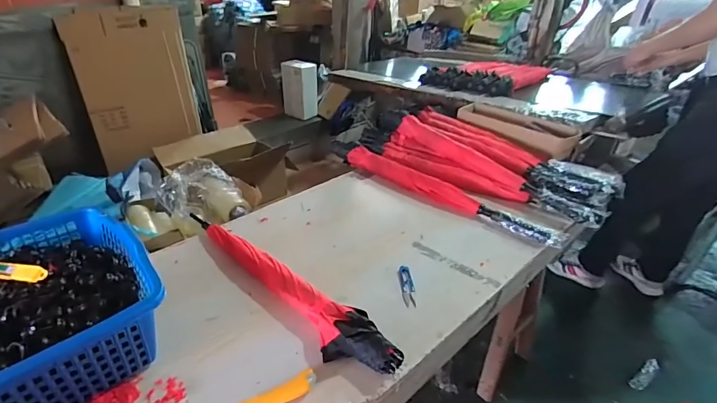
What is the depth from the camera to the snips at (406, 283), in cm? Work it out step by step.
Opposite edges: (402, 265), (412, 306)
Actual size across the view ≈ 8.9 cm
Size in the image = √((412 - 402)² + (306 - 265)²) = 42 px
Focal length ≈ 390 px
Depth = focal length · actual size / size in the image = 390 · 8.9 / 42 = 82.6 cm
